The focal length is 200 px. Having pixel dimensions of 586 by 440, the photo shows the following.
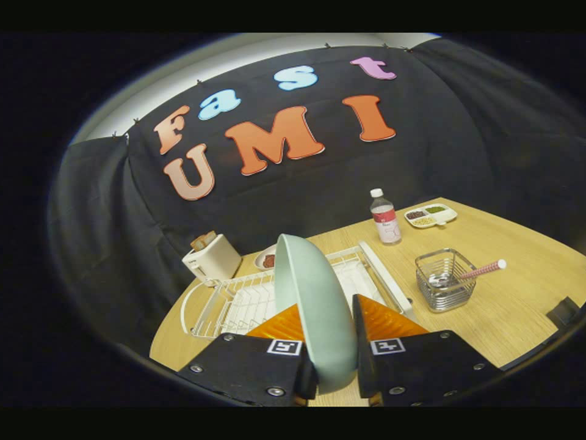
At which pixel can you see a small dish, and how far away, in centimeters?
(266, 260), 66.5 centimeters

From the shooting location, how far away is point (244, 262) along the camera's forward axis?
2.496 feet

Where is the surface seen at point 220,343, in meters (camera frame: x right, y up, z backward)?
(-0.037, -0.063, -0.071)

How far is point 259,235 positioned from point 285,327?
752mm

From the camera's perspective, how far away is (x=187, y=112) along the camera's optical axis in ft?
2.211

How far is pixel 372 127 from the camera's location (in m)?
0.632

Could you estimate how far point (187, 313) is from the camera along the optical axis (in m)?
0.517

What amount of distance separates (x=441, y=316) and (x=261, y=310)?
14.76 inches

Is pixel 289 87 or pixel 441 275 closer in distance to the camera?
pixel 441 275

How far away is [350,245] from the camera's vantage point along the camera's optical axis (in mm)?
563

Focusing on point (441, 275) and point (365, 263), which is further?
point (365, 263)

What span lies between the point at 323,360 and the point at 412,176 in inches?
31.86

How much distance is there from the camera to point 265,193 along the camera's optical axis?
76.8 cm

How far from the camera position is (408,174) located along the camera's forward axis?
0.675 meters

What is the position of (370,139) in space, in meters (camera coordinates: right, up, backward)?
(0.273, 0.352, -0.649)

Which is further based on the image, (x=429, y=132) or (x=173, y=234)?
(x=173, y=234)

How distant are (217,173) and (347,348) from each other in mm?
815

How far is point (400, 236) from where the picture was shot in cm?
46.6
